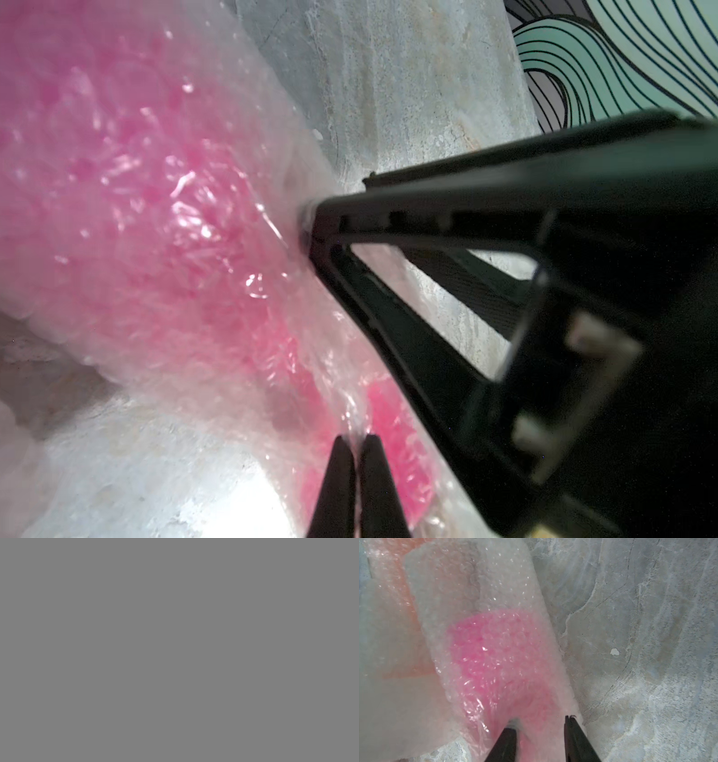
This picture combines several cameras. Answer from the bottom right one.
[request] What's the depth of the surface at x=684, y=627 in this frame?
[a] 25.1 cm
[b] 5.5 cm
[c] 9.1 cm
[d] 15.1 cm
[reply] d
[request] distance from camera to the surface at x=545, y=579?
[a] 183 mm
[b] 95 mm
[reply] a
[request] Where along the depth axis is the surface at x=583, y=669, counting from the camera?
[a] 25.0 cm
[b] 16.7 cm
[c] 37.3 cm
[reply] b
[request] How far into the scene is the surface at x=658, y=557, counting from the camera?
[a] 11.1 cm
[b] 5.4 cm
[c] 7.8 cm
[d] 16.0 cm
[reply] d
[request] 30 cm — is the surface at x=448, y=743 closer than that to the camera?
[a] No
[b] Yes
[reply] b
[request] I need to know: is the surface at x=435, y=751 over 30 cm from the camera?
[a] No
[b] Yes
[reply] a
